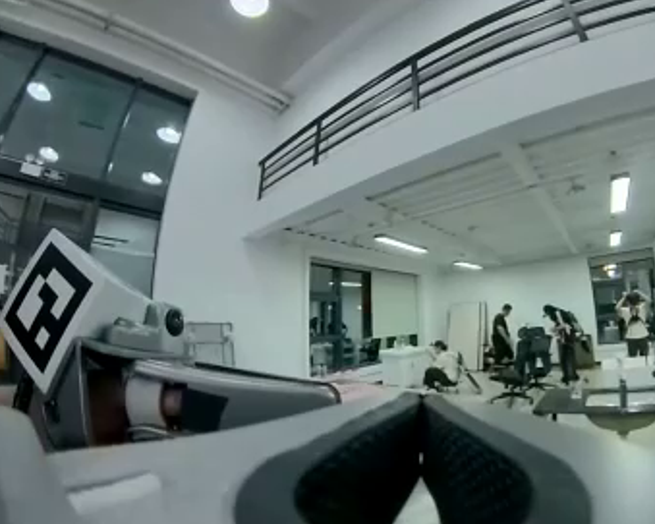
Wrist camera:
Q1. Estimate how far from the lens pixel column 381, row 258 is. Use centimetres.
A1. 649.6

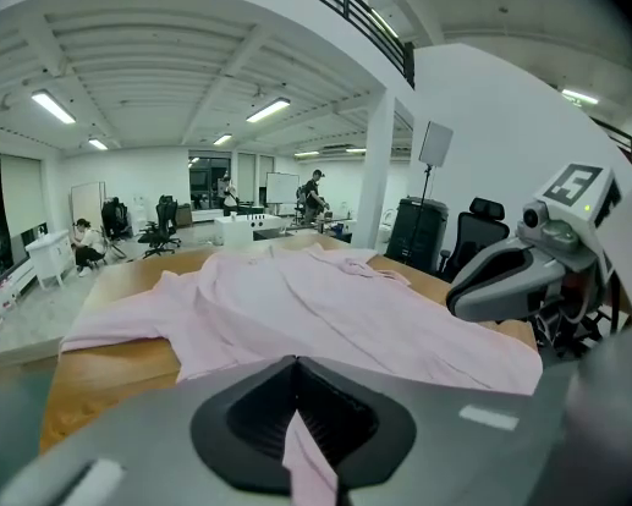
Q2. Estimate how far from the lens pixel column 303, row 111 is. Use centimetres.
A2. 332.8

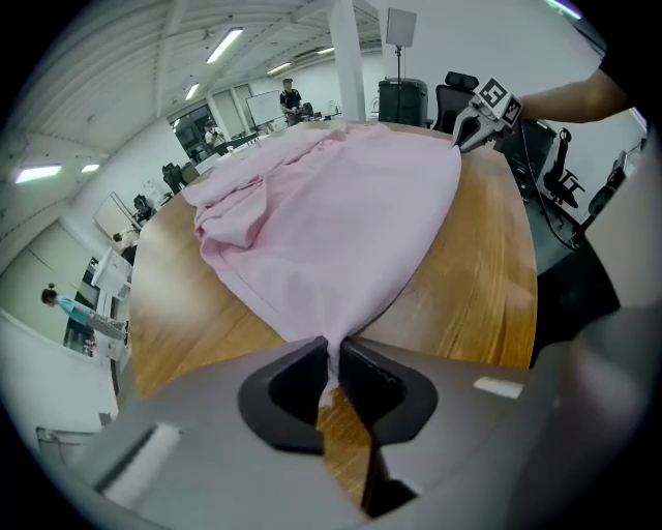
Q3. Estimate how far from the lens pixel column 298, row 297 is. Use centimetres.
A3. 13.1

